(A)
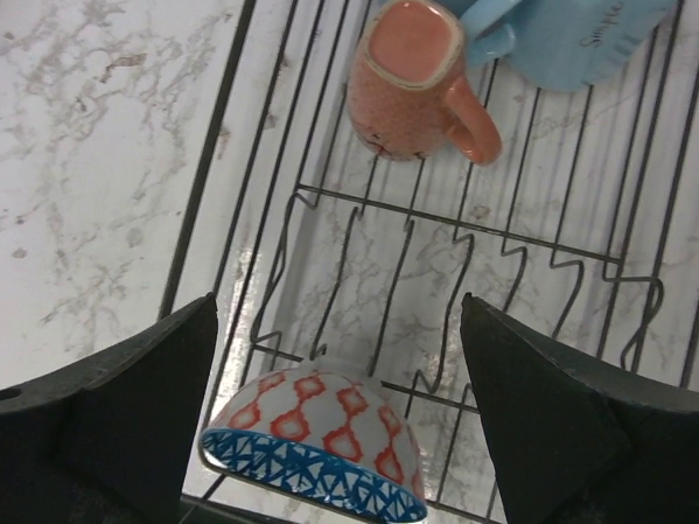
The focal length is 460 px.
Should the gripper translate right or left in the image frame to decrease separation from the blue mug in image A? Right
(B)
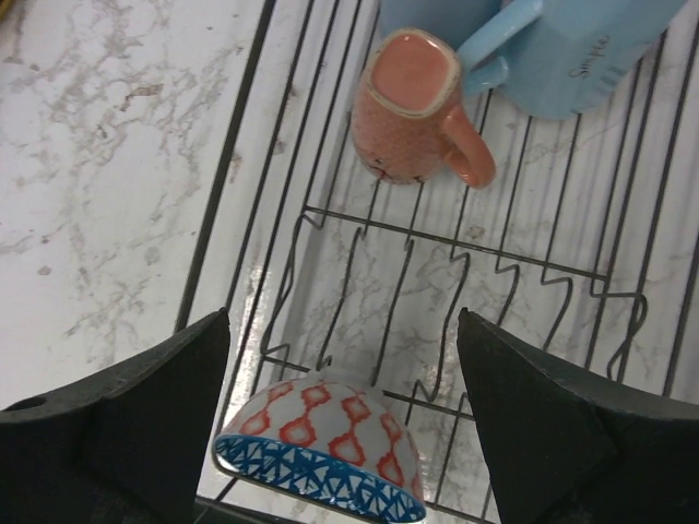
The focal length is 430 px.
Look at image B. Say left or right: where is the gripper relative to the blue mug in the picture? Left
